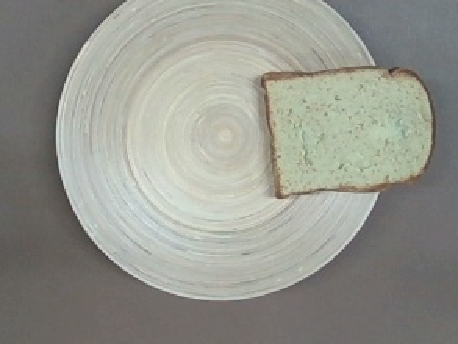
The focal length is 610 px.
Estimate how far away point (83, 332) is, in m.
0.614
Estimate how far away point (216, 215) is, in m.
0.583
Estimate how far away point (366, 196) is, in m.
0.553
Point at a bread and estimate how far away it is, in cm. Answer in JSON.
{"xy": [350, 130], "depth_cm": 53.2}
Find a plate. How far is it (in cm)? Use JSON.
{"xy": [163, 135], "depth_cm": 57.4}
